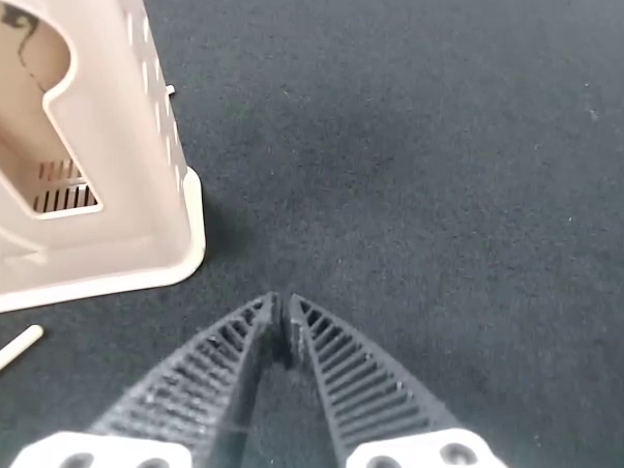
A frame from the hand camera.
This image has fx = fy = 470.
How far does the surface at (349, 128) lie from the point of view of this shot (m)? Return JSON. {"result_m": 0.262}
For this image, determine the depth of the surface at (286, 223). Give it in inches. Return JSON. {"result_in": 8.9}
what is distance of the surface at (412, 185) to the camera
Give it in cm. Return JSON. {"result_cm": 24.0}
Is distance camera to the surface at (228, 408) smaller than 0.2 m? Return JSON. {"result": true}
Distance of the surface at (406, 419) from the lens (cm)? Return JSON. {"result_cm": 9.1}
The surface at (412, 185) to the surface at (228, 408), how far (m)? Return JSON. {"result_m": 0.172}
